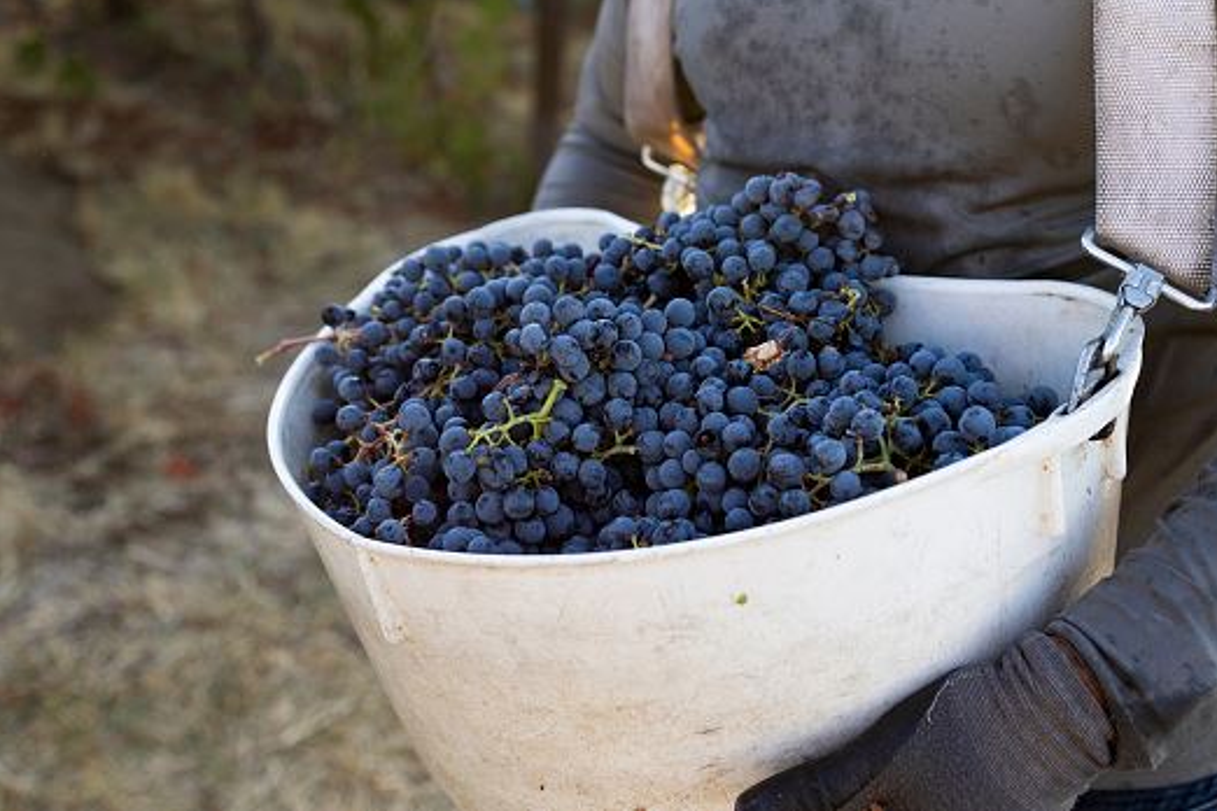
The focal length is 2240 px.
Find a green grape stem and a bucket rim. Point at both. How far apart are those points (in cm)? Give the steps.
Green grape stem: pixel (518, 420), depth ≈ 106.9 cm
Bucket rim: pixel (777, 530), depth ≈ 98.6 cm
Difference across the image ≈ 12.8 cm
Depth difference = 106.9 - 98.6 = 8.3 cm
Distance = sqrt(difference across the image^2 + depth difference^2) = sqrt(12.8^2 + 8.3^2) = 15.3 cm
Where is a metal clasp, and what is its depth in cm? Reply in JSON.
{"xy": [1122, 318], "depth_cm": 106.8}
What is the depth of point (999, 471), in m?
1.02
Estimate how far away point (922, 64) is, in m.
1.18
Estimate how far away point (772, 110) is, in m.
1.25
